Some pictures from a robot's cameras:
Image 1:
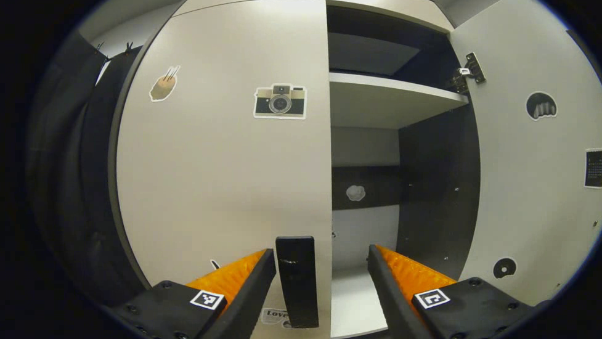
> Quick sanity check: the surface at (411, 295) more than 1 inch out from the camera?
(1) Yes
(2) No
1
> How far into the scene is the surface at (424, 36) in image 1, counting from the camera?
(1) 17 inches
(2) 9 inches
2
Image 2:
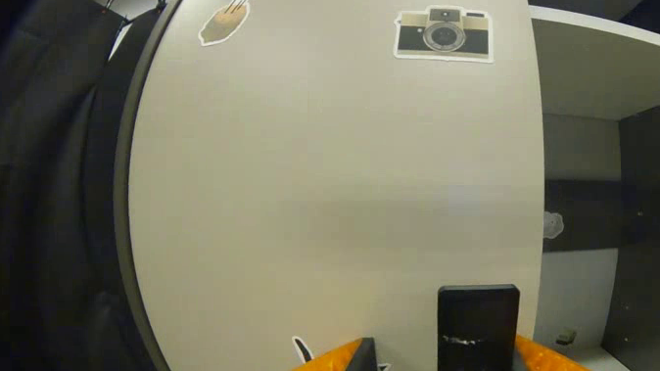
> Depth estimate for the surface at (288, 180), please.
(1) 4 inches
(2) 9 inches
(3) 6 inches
3
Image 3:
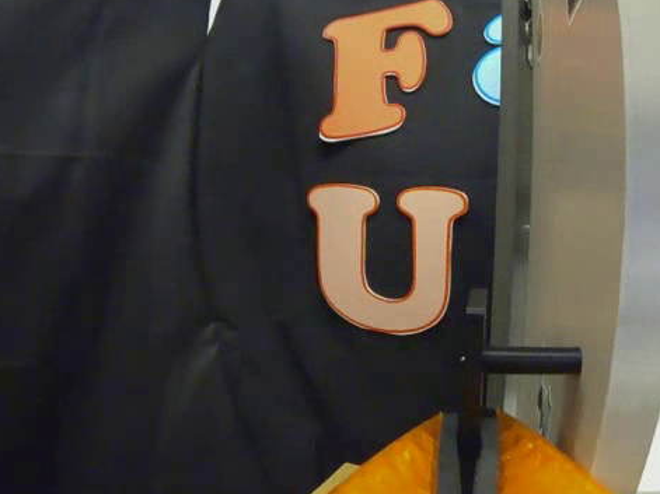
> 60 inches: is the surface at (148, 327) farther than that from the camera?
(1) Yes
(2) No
2
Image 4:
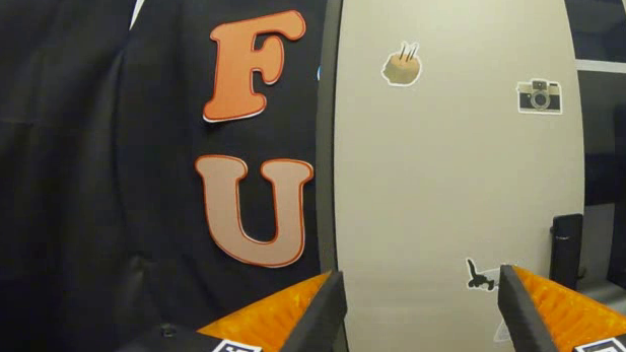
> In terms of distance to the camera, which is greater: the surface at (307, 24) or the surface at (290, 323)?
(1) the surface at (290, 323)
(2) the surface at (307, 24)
2
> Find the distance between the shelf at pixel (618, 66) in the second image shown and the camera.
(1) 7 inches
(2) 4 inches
1
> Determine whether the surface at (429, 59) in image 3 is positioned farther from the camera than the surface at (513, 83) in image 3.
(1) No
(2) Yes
2
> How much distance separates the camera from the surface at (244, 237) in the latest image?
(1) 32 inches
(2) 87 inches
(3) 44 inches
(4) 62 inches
1
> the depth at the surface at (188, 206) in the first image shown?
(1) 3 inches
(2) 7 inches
2
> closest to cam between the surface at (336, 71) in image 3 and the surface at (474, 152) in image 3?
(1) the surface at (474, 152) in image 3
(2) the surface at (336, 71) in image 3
1
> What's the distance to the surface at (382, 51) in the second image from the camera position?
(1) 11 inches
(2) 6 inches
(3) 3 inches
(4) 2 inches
2
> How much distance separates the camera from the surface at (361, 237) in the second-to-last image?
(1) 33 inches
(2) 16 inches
1
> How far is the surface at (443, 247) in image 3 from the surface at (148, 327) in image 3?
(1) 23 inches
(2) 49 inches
1
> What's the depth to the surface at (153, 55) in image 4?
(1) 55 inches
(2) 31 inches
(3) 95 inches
2
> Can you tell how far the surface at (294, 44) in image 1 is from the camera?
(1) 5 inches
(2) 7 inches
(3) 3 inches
2
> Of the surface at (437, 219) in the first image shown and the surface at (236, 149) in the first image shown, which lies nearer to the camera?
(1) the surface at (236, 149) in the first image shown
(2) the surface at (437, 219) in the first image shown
1
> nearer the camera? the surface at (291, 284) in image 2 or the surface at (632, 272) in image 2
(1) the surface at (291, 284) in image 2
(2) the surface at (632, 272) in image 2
1
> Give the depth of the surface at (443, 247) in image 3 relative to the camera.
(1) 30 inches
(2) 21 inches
1
